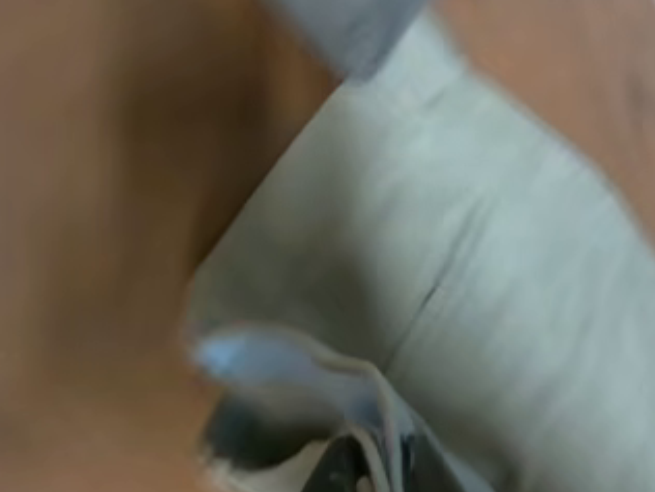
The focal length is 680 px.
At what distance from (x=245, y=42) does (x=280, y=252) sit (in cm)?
9.7

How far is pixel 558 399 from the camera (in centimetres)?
40.4

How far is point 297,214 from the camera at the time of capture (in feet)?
1.024

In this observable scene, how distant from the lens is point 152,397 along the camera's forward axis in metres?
0.275

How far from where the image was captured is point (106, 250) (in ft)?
0.884

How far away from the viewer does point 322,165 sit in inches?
12.60

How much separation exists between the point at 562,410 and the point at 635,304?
109 mm

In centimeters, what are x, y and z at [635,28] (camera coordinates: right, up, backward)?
(23.5, 16.7, -49.2)

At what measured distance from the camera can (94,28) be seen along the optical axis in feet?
0.895

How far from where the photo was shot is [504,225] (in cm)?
38.5

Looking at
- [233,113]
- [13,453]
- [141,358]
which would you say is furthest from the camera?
[233,113]

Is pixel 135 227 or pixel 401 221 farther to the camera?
pixel 401 221

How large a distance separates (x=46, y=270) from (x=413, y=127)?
7.40 inches

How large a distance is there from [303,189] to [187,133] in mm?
58

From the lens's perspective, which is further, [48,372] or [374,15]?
[374,15]

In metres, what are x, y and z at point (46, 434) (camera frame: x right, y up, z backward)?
(-0.101, -0.068, -0.254)

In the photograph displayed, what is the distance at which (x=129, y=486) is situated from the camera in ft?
0.881

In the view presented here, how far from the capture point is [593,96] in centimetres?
45.5

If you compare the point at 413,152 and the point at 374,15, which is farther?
the point at 413,152

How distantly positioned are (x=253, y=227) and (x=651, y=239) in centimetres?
32.8

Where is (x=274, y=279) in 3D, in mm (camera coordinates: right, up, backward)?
(-23, -15, -304)

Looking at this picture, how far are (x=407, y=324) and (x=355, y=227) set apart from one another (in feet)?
0.190

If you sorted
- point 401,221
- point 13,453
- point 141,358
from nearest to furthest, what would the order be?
1. point 13,453
2. point 141,358
3. point 401,221
